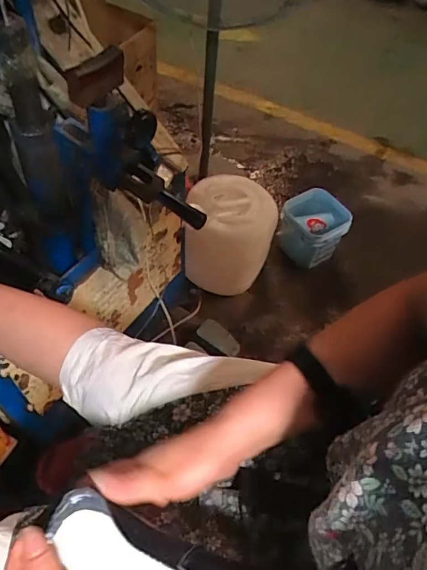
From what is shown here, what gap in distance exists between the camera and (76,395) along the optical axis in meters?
0.570

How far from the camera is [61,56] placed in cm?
89.8

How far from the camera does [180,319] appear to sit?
4.841 ft

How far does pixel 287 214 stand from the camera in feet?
5.521

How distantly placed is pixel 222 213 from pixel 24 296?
887mm

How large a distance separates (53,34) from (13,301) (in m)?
0.570

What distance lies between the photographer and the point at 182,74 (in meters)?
2.390

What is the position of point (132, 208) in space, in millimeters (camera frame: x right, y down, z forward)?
(-172, -163, 945)

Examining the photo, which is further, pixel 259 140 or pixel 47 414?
pixel 259 140

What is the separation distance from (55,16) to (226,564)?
95.8 cm

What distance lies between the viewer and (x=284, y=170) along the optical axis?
2.163 metres

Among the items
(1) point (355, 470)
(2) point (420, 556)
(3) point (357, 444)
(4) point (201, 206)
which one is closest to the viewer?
(2) point (420, 556)

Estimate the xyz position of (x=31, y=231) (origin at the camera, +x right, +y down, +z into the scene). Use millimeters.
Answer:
(-393, -117, 962)

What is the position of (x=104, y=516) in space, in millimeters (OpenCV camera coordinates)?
(-87, 183, 353)

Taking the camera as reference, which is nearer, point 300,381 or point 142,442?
point 300,381

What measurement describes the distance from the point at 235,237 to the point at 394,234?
82.1 centimetres

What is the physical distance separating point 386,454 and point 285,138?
2251mm

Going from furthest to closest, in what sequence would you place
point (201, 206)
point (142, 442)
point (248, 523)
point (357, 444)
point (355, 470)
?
point (201, 206)
point (142, 442)
point (248, 523)
point (357, 444)
point (355, 470)

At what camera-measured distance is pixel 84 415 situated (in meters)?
0.585

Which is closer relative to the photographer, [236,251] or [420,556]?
[420,556]

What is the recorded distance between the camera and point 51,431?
1.082 metres

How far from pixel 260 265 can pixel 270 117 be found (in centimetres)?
112.7

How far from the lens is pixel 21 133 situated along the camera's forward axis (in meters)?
0.744
